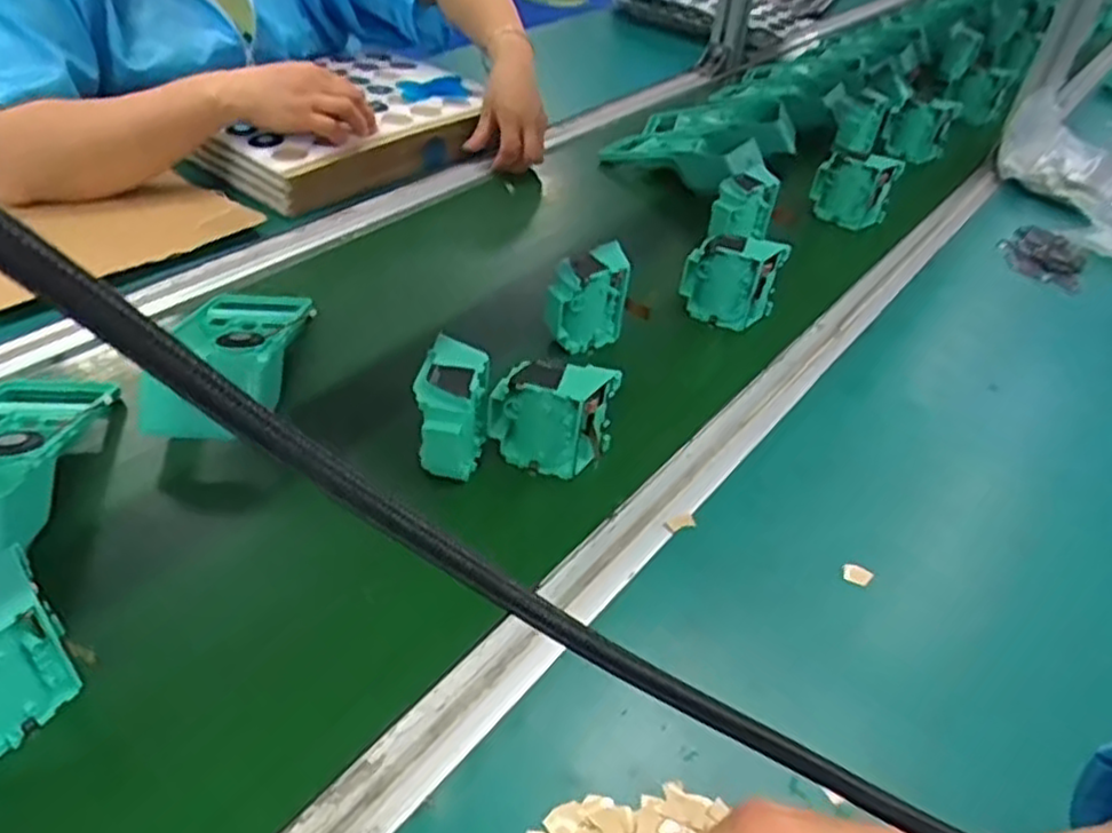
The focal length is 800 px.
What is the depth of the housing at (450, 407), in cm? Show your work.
Edges: (450, 336), (443, 478)
Actual size ≈ 9.6 cm
Size in the image = √((450 - 443)² + (478 - 336)²) = 142 px
Depth = focal length × actual size / size in the image = 800 × 9.6 / 142 = 54.1 cm
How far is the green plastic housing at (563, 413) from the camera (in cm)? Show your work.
Edges: (487, 420), (610, 420)
Actual size ≈ 8.3 cm
Size in the image = 610 - 487 = 123 px
Depth = focal length × actual size / size in the image = 800 × 8.3 / 123 = 54.0 cm
